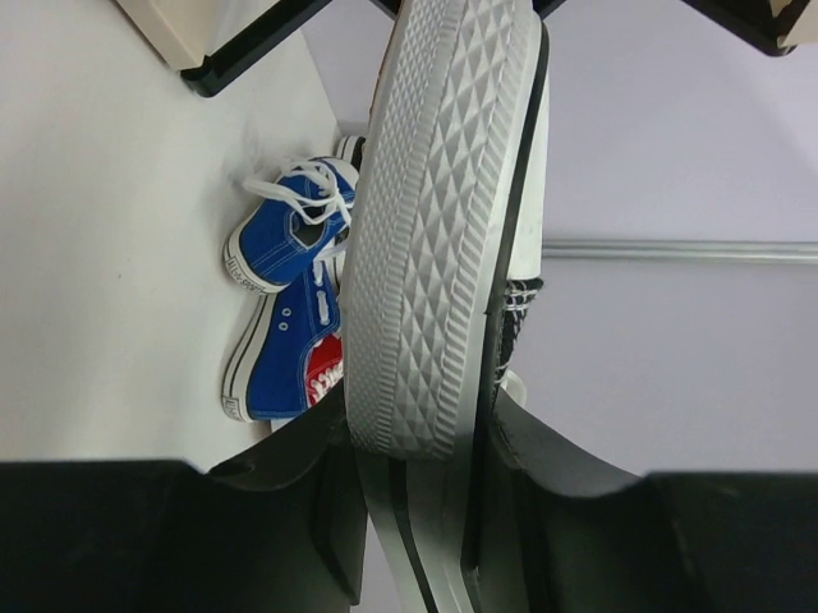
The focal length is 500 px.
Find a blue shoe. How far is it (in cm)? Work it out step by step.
Location: (302, 213)
Opposite edges: (248, 179), (322, 250)
Apparent size = sqrt((322 - 248)^2 + (250 - 179)^2) = 103 px
Real size ≈ 9.1 cm
Depth = focal length * real size / apparent size = 500 * 9.1 / 103 = 44.2 cm
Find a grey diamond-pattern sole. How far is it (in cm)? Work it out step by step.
Location: (422, 258)
Opposite edges: (355, 209), (489, 233)
Apparent size = sqrt((489 - 355)^2 + (233 - 209)^2) = 136 px
Real size ≈ 2.3 cm
Depth = focal length * real size / apparent size = 500 * 2.3 / 136 = 8.5 cm
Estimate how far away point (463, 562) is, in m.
0.100
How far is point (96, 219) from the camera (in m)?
0.309
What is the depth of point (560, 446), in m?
0.082
